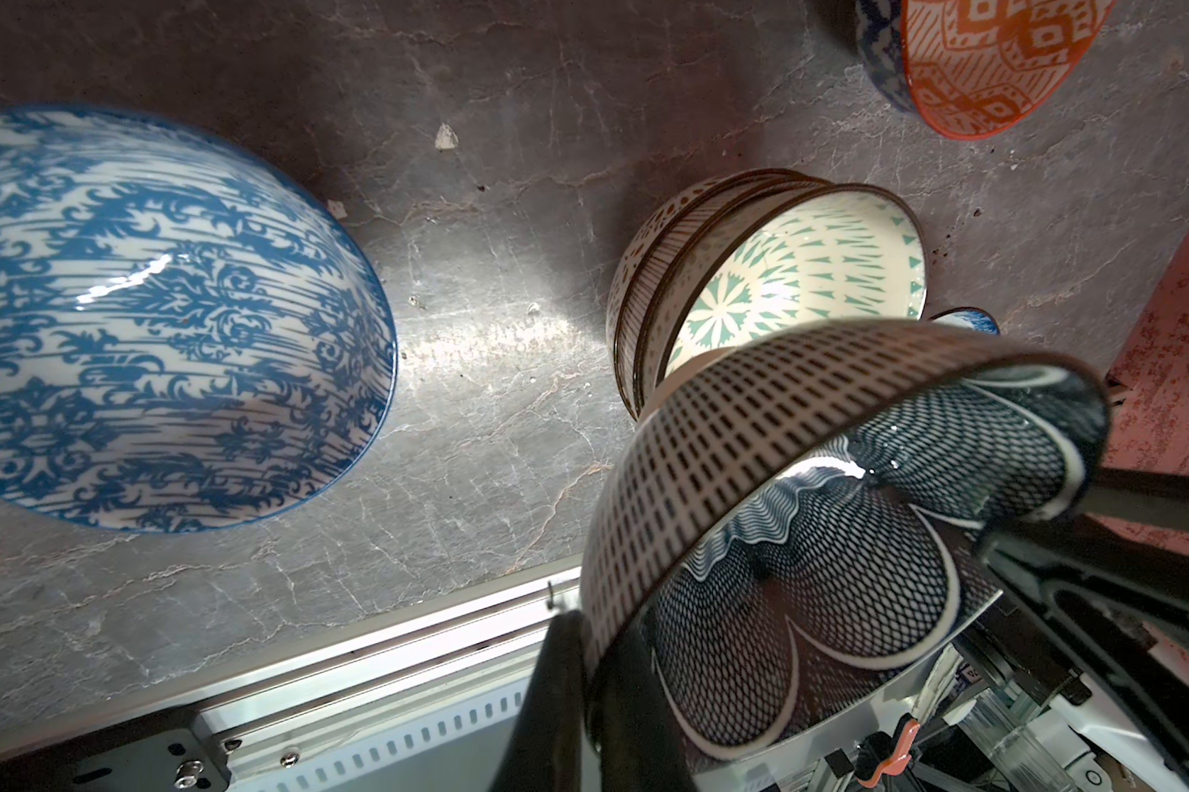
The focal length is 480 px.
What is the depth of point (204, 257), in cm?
16.4
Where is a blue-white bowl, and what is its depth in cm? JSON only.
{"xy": [159, 344], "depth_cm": 16.8}
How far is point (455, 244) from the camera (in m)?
0.201
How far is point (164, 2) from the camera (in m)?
0.141
